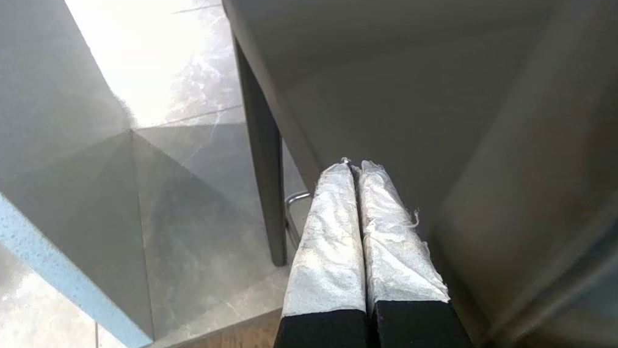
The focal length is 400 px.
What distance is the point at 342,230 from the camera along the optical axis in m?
0.105

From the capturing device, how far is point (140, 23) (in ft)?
4.870

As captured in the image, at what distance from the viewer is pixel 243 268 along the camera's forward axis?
828 millimetres

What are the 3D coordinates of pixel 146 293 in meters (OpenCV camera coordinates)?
(-0.320, 0.235, 0.777)

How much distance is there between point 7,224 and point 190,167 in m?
0.612

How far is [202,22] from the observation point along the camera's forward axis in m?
1.481

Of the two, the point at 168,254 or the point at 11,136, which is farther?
the point at 168,254

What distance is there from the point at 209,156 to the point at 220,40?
54.8 centimetres

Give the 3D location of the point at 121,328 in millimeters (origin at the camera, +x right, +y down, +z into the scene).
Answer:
(-308, 254, 643)

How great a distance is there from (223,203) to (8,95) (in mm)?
530

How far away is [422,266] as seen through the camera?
0.090 m

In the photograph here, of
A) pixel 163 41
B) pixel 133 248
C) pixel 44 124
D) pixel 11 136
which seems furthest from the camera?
pixel 163 41

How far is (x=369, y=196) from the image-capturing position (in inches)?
4.45

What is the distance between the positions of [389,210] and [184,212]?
87.8cm

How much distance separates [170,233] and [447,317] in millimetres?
882

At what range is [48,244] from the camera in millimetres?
450

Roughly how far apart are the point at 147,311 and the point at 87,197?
259 mm

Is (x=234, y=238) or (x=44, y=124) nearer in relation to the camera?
(x=44, y=124)

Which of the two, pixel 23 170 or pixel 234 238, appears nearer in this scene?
pixel 23 170

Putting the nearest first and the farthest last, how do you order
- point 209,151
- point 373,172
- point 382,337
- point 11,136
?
point 382,337
point 373,172
point 11,136
point 209,151

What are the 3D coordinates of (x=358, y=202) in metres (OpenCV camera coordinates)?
(0.015, 0.009, 0.120)

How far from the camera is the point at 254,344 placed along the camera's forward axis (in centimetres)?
72.4

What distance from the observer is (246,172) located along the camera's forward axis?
39.52 inches
